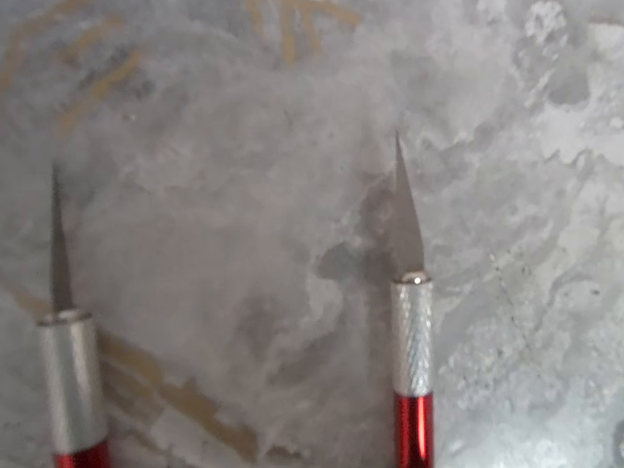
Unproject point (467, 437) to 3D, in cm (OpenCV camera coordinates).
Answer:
(3.3, 4.1, 9.7)

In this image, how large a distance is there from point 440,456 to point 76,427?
66mm

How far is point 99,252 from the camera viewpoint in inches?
3.60

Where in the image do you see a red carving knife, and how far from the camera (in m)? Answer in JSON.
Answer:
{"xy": [412, 389], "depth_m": 0.092}

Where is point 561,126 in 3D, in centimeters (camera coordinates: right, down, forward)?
(5.2, -2.1, 9.1)

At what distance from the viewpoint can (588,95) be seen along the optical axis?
91mm

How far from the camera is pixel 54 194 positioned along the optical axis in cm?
9.0

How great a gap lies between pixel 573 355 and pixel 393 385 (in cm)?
4.1

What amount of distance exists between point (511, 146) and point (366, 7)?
0.038 metres

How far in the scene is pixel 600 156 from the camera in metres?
0.092

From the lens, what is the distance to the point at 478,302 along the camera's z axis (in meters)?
0.094

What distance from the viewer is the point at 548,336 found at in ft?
0.313

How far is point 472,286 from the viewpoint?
0.308ft

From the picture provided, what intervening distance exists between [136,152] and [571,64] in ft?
0.276

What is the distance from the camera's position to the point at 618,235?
94 mm
